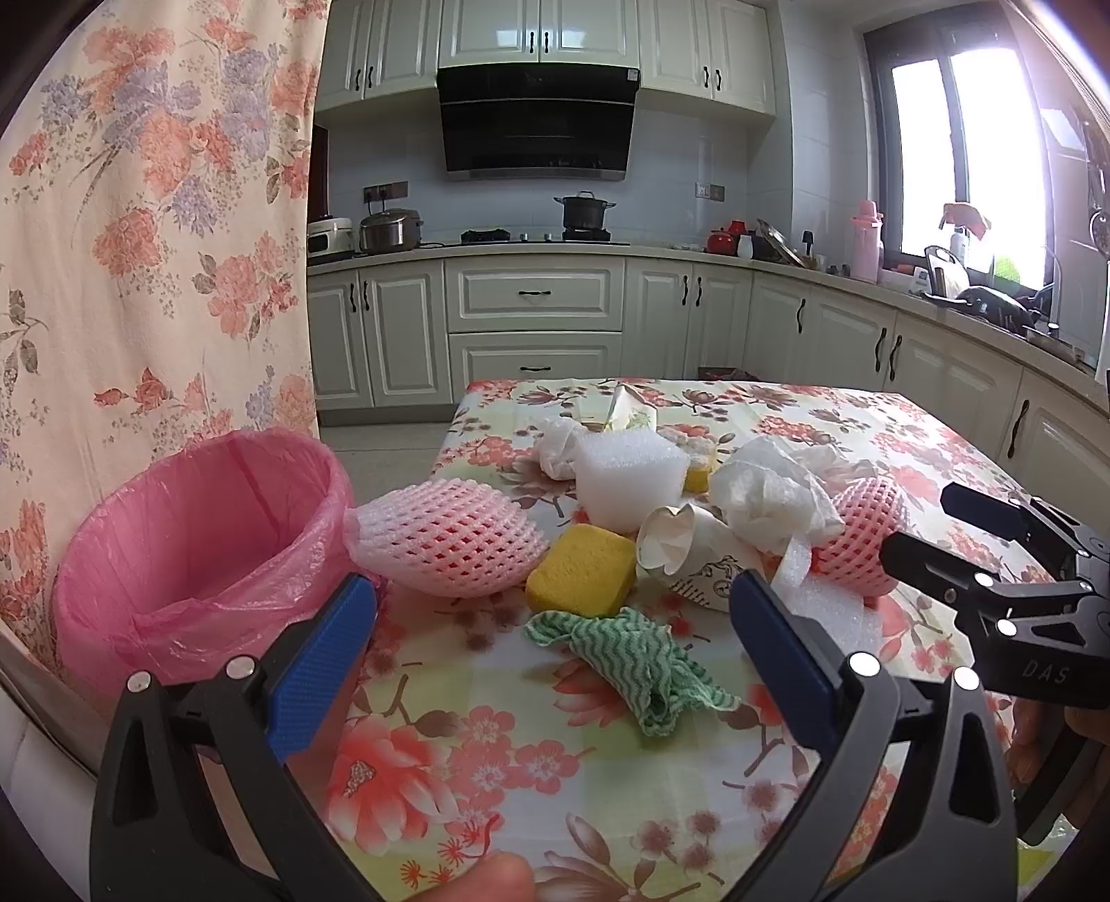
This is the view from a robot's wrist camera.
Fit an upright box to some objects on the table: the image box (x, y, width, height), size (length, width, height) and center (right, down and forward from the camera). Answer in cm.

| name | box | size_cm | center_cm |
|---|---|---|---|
| green striped cloth | [525, 607, 216, 130] | [10.9, 3.7, 3.6] | [3.8, 10.8, 19.0] |

